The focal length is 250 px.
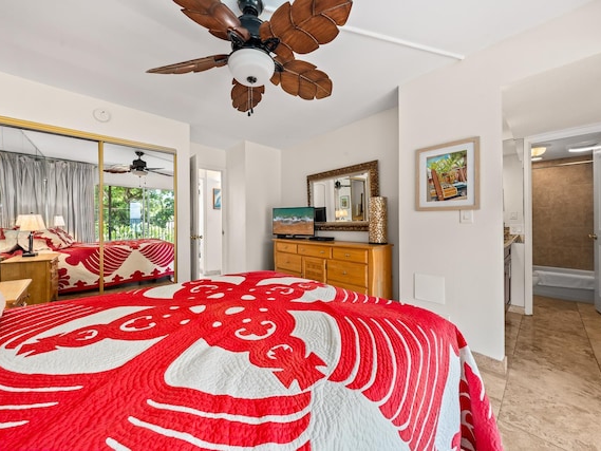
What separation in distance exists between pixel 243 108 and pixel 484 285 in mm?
2358

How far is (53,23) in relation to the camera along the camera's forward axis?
167 cm

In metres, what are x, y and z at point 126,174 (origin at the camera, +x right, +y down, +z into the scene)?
(-2.05, -0.59, 2.91)

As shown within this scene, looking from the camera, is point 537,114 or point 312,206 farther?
point 312,206

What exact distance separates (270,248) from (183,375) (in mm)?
3758

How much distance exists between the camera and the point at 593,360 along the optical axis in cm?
213

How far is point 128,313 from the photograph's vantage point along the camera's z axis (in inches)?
42.5

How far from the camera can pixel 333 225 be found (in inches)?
141

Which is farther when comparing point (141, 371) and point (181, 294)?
point (181, 294)

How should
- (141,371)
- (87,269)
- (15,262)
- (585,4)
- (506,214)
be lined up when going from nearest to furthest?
(141,371)
(585,4)
(15,262)
(87,269)
(506,214)

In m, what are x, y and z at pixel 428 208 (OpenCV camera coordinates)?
(1.12, -0.15, 2.28)

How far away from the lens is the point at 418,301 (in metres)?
2.36

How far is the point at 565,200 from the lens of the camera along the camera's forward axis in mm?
4685

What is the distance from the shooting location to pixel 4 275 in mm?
2185

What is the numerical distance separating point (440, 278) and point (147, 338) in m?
2.21

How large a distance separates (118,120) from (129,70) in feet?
2.82

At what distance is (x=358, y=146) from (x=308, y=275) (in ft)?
5.93

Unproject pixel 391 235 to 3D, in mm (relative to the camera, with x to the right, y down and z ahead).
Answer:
(1063, 114, 3028)

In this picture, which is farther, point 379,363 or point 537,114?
point 537,114

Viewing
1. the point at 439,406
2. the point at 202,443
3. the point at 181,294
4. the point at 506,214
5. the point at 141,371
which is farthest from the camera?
the point at 506,214

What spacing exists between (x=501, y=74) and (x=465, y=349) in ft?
6.54

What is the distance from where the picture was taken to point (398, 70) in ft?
7.37

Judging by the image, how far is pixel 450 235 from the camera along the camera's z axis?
7.11 feet
